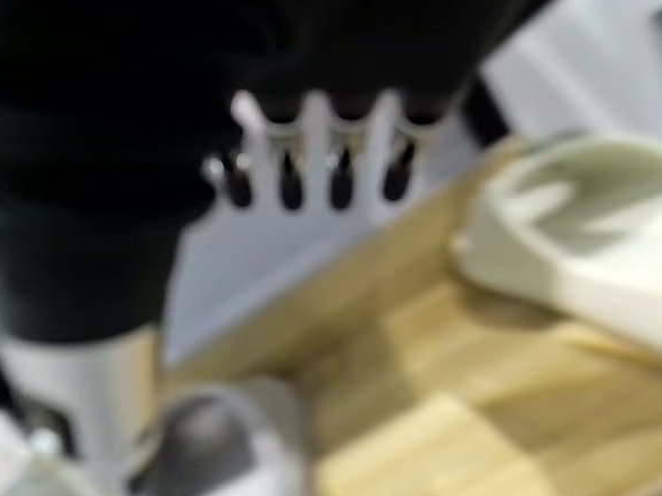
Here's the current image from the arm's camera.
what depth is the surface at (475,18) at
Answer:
7 cm
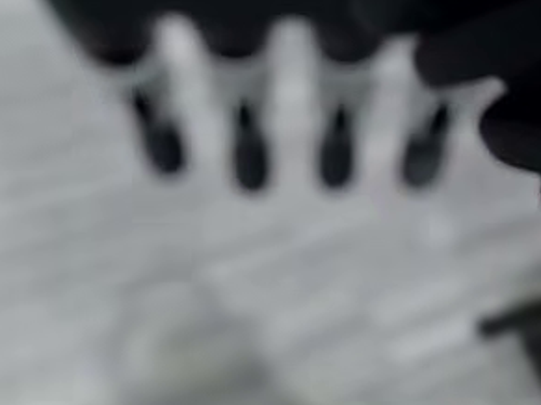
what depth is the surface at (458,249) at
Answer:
60 cm
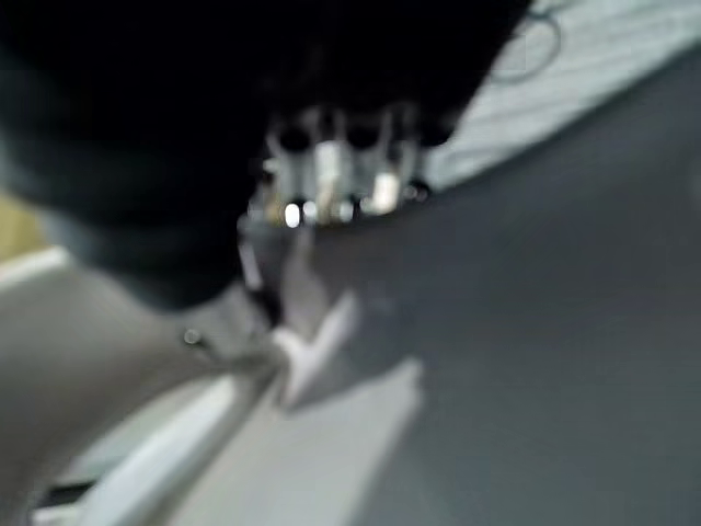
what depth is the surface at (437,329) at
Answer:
13 cm
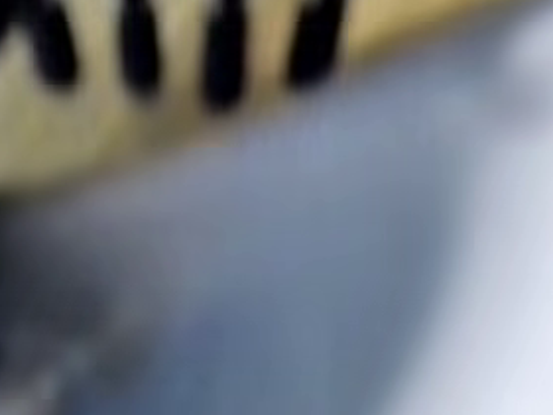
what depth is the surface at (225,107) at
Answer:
16 cm
